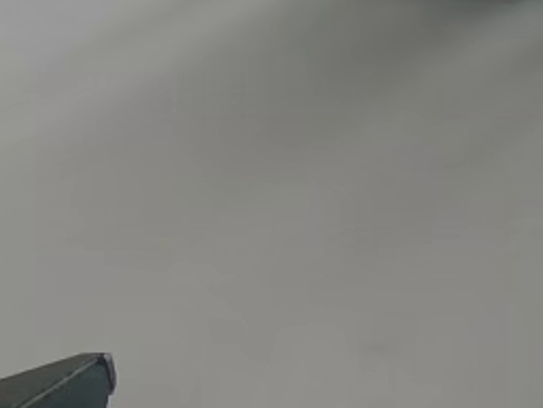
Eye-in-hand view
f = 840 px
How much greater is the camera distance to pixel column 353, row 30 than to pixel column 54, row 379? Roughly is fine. Approx. 238 mm
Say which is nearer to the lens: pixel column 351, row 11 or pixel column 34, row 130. Pixel column 34, row 130
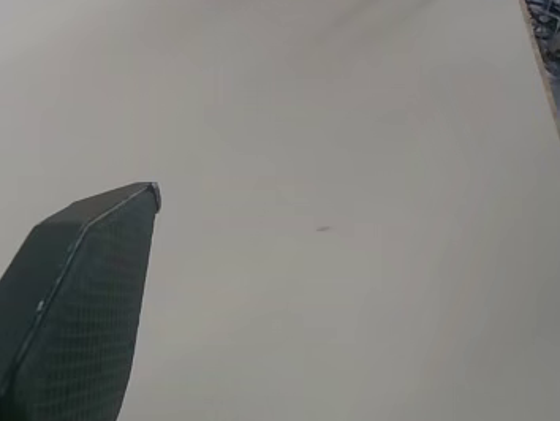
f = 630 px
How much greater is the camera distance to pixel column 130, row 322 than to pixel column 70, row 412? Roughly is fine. Approx. 22 mm
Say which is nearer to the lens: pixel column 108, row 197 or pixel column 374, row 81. Pixel column 108, row 197
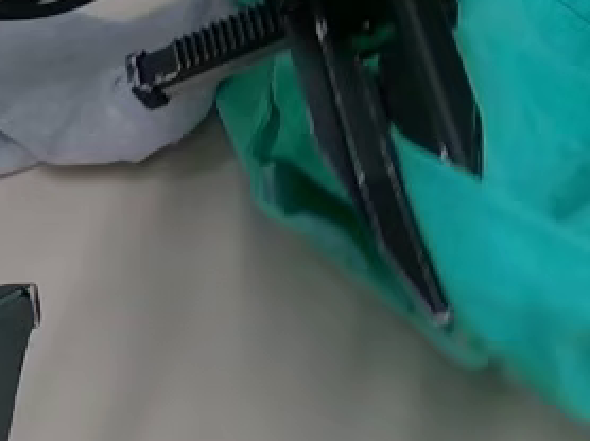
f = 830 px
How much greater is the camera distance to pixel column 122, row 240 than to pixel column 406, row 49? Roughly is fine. Approx. 100 mm
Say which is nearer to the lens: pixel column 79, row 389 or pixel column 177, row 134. Pixel column 79, row 389
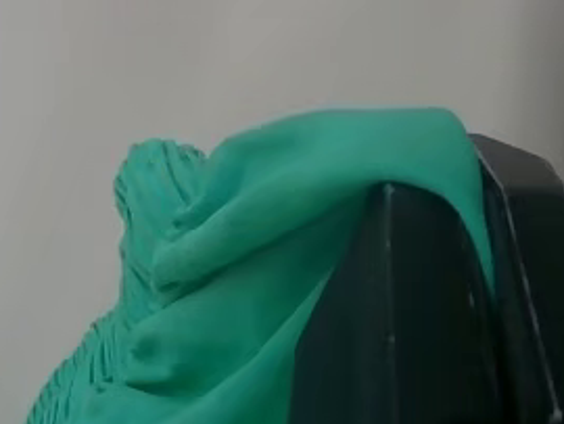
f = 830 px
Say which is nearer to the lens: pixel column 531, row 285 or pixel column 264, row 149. Pixel column 531, row 285
